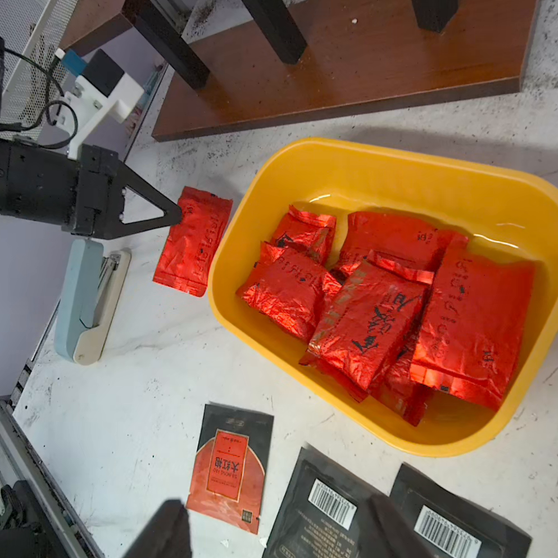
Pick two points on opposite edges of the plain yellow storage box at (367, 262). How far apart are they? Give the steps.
Actual span ~ 24.5 cm
Edge pixels: (243, 200), (546, 351)
Span in pixels = sqrt((546 - 243)**2 + (351 - 200)**2) = 339 px
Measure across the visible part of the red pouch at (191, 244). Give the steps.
Actual span ~ 9.9 cm
Edge pixels: (177, 289), (209, 193)
Span in pixels = sqrt((209 - 177)**2 + (289 - 193)**2) = 101 px
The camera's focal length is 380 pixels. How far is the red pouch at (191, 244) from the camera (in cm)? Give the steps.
Distance from the camera = focal length * actual span / span in pixels = 380 * 9.9 / 101 = 37.2 cm
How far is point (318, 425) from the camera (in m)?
0.310
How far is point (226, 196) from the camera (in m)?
0.455
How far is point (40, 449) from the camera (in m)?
0.518
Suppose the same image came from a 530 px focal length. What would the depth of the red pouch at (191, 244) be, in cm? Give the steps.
Distance from the camera = focal length * actual span / span in pixels = 530 * 9.9 / 101 = 52.0 cm
